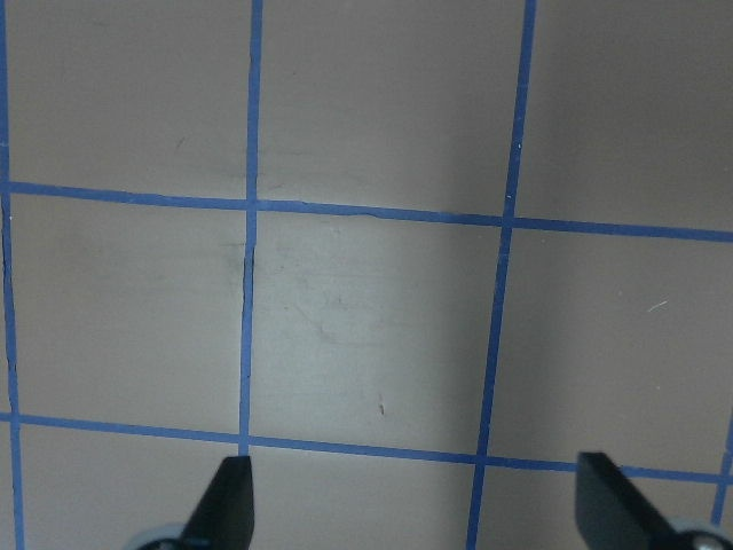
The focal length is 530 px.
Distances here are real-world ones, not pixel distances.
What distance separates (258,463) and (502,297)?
0.978 ft

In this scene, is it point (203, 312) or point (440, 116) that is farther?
point (203, 312)

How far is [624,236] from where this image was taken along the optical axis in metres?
0.489

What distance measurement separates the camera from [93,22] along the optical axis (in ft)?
1.578

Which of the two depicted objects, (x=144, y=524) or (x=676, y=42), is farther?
(x=144, y=524)

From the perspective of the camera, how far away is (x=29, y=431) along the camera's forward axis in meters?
0.549

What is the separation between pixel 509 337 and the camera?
50.9cm

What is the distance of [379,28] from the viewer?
470mm

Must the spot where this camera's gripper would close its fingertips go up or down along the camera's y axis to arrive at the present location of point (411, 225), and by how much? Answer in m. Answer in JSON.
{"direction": "up", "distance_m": 0.104}

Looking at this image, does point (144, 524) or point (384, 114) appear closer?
point (384, 114)

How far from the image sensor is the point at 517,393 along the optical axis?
51.8 cm

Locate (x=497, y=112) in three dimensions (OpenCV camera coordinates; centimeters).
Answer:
(11.4, -14.5, 47.7)

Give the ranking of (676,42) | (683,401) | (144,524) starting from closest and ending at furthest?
(676,42) → (683,401) → (144,524)

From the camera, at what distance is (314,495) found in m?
0.545

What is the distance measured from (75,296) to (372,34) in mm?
380

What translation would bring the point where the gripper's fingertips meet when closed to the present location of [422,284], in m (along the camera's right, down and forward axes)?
(0.036, -0.048, 0.345)

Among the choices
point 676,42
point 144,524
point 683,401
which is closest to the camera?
point 676,42

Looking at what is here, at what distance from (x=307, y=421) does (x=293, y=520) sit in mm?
112

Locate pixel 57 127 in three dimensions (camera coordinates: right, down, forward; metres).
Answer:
(-0.296, -0.138, 0.498)

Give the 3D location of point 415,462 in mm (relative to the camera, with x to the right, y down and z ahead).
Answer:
(44, 190, 534)

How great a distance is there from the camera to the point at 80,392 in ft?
1.770

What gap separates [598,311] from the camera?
1.644ft

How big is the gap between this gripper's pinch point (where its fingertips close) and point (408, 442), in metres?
0.388

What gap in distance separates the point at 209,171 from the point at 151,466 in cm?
31.0

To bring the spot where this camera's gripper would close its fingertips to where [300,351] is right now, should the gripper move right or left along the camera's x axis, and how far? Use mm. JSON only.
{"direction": "left", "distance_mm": 82}

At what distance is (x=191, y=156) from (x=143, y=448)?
30.2cm

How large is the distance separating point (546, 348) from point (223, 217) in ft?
1.095
